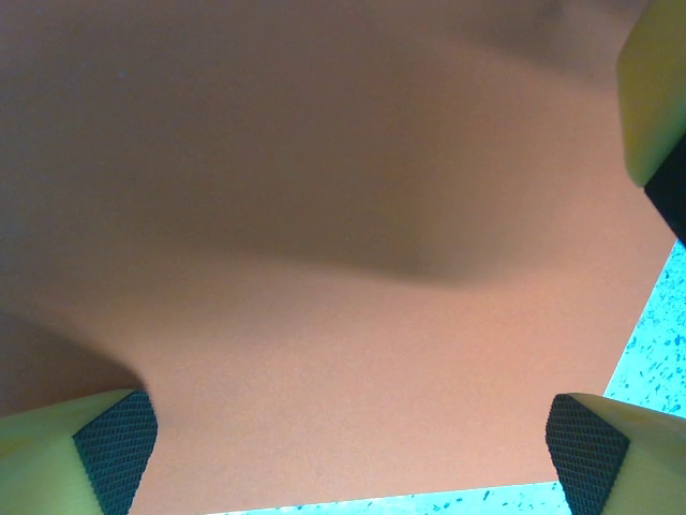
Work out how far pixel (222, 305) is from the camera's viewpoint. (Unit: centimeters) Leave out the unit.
9.3
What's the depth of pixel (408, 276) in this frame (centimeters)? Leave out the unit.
10.8
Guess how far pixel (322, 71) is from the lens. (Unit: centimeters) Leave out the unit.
8.5
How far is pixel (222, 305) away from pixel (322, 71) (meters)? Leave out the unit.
0.054
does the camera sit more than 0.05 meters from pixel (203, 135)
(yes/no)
yes
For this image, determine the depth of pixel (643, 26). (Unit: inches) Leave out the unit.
3.2
